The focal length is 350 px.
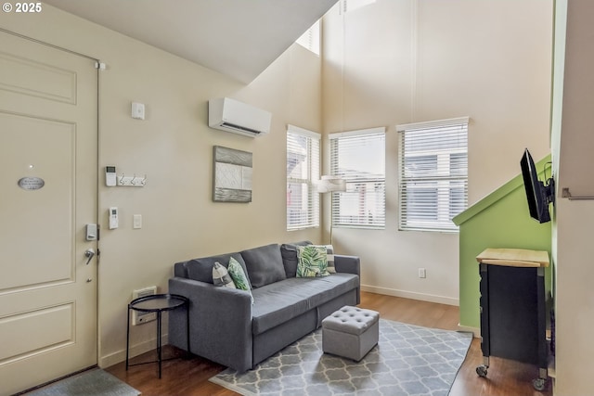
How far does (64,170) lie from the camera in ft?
8.84

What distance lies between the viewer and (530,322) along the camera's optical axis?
2.69m

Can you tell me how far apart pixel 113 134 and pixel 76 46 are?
70cm

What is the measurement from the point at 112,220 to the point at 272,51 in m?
2.37

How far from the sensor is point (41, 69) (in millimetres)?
2574

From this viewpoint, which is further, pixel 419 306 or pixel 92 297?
pixel 419 306

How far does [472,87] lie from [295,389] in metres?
4.12

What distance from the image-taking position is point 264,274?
12.7 ft

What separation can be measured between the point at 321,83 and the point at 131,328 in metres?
4.42

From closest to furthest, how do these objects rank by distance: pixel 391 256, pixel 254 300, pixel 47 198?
pixel 47 198, pixel 254 300, pixel 391 256

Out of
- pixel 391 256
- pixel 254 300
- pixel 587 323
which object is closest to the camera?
pixel 587 323

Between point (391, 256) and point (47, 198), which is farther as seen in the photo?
point (391, 256)

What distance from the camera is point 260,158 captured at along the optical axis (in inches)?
178

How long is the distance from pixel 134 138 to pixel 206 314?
1663 millimetres

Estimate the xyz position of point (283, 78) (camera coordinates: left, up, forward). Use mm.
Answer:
(188, 1673, 4914)

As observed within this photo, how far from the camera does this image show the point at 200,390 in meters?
2.53

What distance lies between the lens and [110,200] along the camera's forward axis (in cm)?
295

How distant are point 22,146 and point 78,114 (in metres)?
0.46

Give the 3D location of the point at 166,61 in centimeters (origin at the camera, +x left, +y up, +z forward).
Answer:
(126, 132, 339)

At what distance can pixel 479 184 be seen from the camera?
448 centimetres

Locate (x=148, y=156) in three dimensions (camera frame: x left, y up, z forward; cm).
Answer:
(137, 38, 323)

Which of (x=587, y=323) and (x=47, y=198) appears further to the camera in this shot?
(x=47, y=198)

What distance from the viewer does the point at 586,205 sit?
7.12 feet
